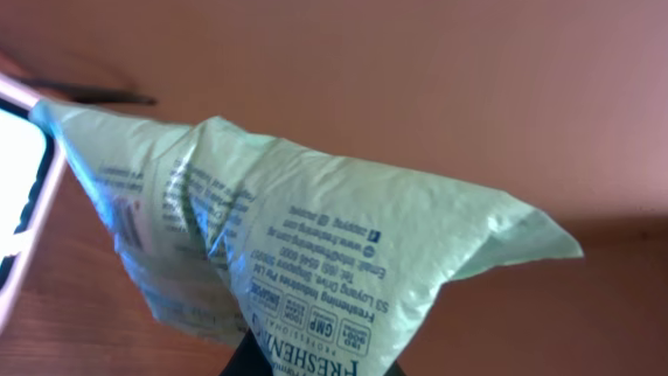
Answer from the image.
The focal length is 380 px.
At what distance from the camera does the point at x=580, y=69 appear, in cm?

31.2 cm

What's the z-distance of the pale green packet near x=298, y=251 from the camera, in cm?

7.0 cm

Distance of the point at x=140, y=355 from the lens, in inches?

12.0 in

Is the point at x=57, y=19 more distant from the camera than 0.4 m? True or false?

False

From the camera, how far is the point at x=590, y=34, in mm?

278 mm

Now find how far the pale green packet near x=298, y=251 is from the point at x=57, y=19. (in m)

0.243 m

